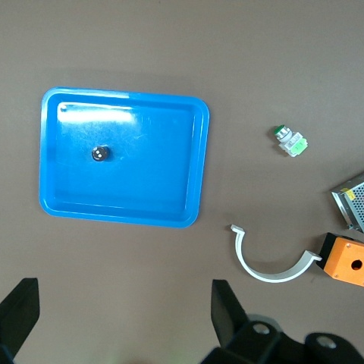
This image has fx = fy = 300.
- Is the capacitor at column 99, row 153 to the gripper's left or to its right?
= left
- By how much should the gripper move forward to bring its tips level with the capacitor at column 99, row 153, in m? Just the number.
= 0.425
